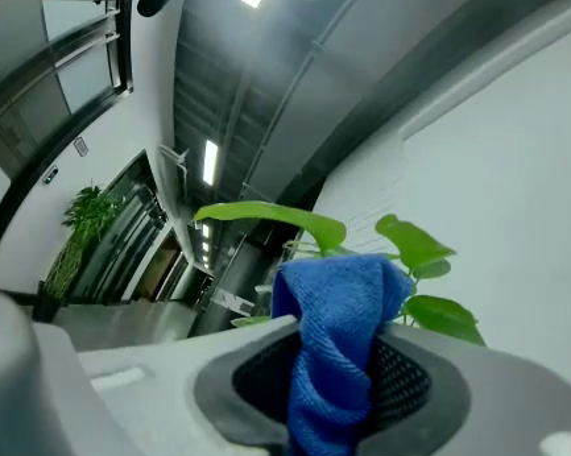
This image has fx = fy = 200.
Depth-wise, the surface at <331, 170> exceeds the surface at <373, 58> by 1.50 meters.
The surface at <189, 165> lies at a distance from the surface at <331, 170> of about 3.04 meters.
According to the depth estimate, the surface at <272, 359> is 0.08 meters from the camera.
